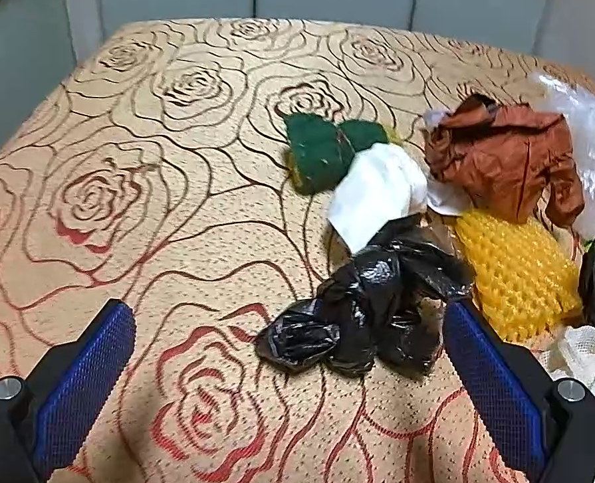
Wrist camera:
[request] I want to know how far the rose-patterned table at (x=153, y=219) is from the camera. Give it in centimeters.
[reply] 21.8 cm.
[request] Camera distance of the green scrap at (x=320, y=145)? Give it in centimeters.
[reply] 22.6 cm.
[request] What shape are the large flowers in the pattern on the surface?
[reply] Rounded, swirling roses
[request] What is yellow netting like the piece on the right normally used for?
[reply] Foam netting like this is normally used to cushion fruit or other fragile goods.
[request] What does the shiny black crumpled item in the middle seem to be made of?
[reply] Thin plastic
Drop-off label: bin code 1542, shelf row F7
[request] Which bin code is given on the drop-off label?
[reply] The bin code on the label is 1542.
